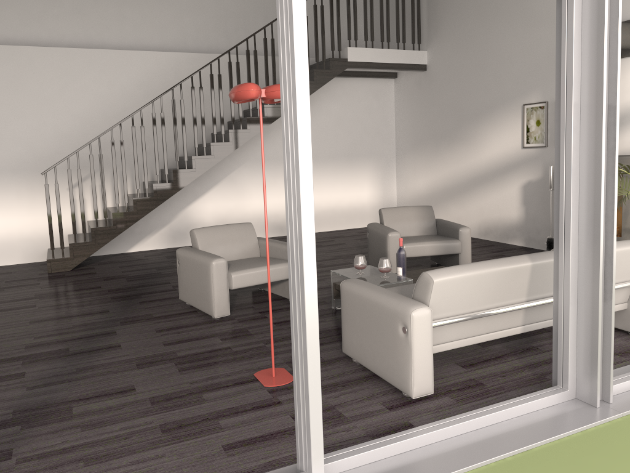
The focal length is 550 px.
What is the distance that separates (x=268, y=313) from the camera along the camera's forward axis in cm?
480

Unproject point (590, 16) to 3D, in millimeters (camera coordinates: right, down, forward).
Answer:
(1348, -974, 2670)

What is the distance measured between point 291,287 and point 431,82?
7532mm

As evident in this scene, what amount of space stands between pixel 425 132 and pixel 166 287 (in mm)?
5321

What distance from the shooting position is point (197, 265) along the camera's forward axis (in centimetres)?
478

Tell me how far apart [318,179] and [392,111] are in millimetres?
1953

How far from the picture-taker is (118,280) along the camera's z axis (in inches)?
251

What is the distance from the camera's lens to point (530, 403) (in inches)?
110

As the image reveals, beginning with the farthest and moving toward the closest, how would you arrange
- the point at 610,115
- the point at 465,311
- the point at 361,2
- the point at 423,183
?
the point at 361,2
the point at 423,183
the point at 465,311
the point at 610,115

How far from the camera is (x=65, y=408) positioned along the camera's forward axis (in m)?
3.10

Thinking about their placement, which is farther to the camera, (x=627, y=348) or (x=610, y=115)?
(x=627, y=348)

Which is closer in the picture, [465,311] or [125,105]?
[465,311]

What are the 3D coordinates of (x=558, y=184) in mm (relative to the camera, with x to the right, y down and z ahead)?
(1307, -166, 2922)

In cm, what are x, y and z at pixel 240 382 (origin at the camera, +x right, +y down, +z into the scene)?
(-46, 103, 337)

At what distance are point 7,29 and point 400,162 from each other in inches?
265

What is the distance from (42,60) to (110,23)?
5.38ft

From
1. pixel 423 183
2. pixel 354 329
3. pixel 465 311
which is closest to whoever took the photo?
pixel 465 311

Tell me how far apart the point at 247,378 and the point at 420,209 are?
364 centimetres

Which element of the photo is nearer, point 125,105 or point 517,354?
point 517,354

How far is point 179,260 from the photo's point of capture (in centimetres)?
515

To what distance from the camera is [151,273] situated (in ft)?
21.9

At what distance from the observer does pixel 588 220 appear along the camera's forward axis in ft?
9.11

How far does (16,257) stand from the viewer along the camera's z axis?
25.1 feet
